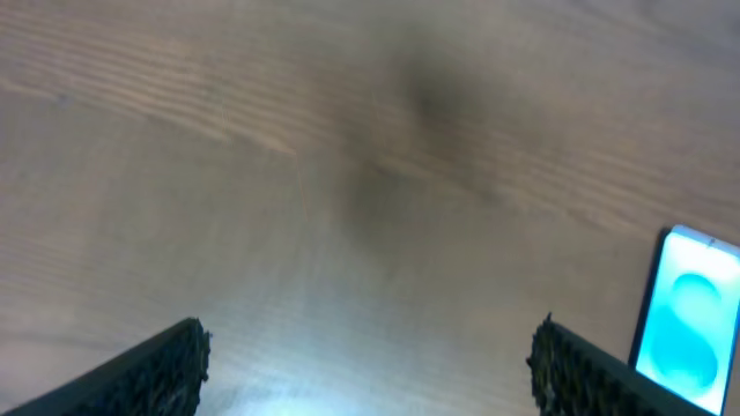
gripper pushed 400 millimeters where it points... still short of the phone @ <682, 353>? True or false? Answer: False.
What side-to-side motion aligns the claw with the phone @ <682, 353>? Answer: 252 millimeters to the right.
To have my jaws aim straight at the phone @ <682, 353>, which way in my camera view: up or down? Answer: Down, in the image.
